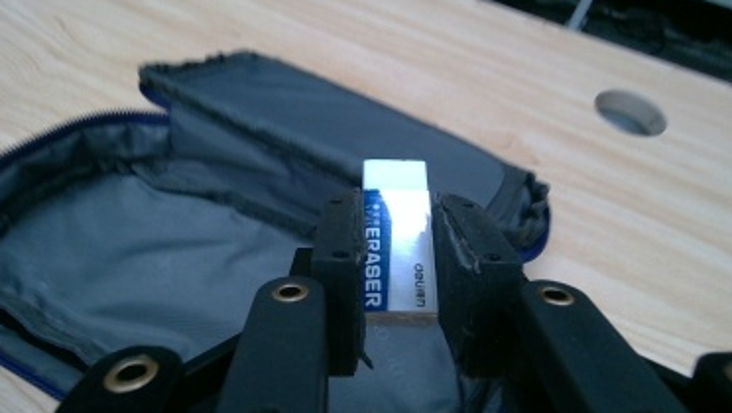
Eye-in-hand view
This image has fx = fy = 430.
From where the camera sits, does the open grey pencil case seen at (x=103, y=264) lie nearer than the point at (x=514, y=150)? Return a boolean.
True
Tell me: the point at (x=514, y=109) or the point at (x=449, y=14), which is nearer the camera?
The point at (x=514, y=109), it seems.
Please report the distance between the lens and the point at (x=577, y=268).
Its depth is about 0.221 meters.
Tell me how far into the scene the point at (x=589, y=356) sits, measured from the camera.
0.057 meters from the camera.
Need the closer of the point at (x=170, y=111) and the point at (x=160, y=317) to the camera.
The point at (x=160, y=317) is nearer the lens.
